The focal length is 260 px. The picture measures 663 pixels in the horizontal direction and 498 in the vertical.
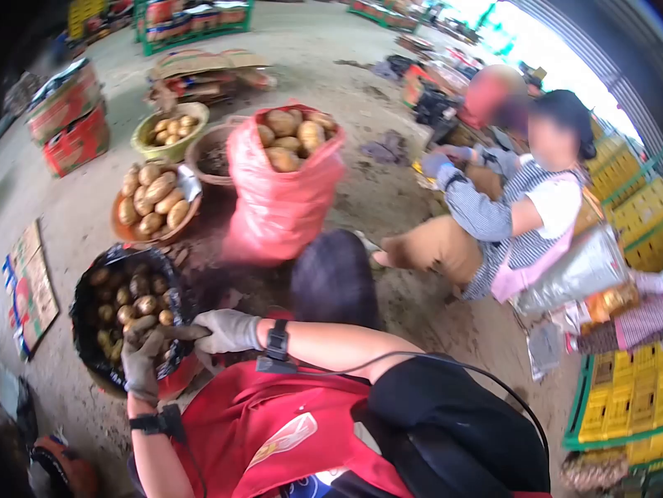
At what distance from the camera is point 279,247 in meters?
0.76

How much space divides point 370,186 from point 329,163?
28.40 inches

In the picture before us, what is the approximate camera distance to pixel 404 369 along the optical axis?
0.27 meters

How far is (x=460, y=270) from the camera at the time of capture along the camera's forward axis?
689 mm

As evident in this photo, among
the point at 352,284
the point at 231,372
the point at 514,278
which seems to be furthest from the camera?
the point at 514,278

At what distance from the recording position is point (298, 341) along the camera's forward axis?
39.4cm

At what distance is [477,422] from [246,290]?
86.7 cm

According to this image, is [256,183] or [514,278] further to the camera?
[514,278]

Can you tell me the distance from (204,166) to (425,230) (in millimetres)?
881

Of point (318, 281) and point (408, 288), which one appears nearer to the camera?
point (318, 281)

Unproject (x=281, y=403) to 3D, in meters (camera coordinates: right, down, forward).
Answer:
(-0.089, 0.261, 0.370)

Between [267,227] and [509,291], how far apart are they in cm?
87.2

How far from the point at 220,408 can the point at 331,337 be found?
1.123 feet

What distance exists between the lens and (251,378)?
0.54 metres

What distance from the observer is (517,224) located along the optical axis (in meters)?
0.49

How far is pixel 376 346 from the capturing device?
14.32 inches

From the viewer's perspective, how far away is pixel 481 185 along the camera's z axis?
0.94 metres

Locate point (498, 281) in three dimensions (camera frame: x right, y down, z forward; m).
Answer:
(0.598, 0.110, 0.768)

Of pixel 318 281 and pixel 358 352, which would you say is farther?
pixel 318 281

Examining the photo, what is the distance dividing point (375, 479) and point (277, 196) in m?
0.58

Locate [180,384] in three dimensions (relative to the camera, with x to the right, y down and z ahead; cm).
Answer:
(-42.9, 36.8, 54.4)

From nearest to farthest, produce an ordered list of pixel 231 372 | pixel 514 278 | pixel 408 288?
pixel 231 372
pixel 514 278
pixel 408 288

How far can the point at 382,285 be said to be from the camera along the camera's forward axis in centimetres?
101.0
